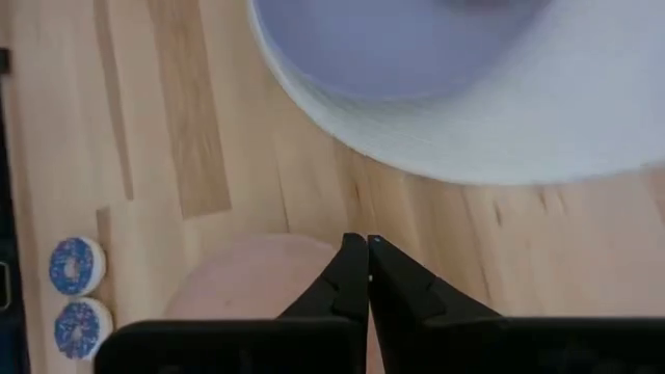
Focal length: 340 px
1. depth of the spot at [135, 55]
(in centimeters)
29.2
2. Can you estimate how far the spot at [123, 198] is from the spot at [188, 147] in centimeters?
7.7
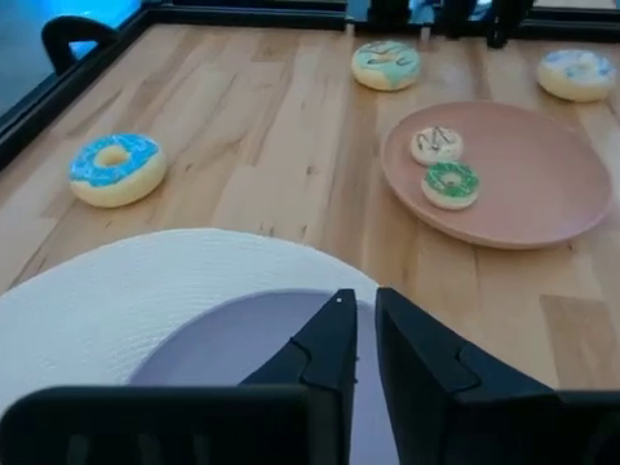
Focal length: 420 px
3. depth of the spot at [83, 131]
(in centimeters)
46.1
4. Can you estimate how far the spot at [111, 101] is from the spot at [252, 304] in centimeters?
35.5
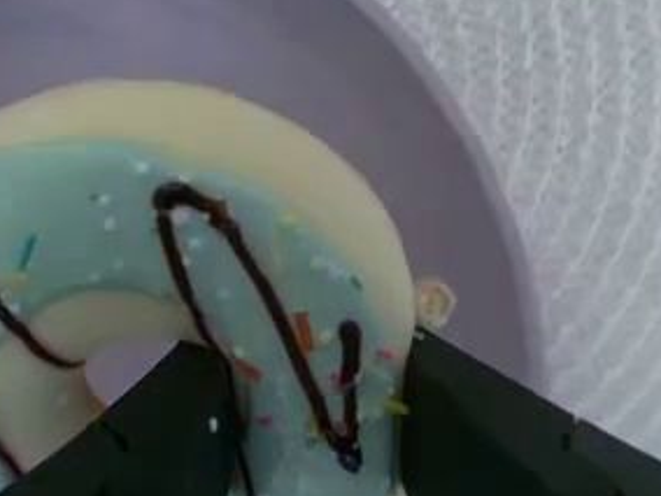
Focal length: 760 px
5. depth of the spot at [482, 96]
(in centimeters)
14.7
6. Can you estimate how far the spot at [359, 399] is from the spot at [445, 376] in centimeters?
1.1
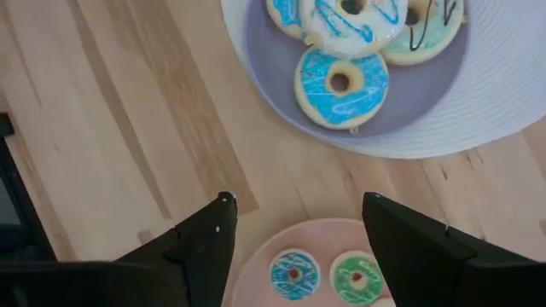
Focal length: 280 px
7. depth of the spot at [473, 145]
(in centimeters)
26.4
8. Can you estimate how far the spot at [16, 117] is from the spot at [198, 109] in centimeters?
20.6
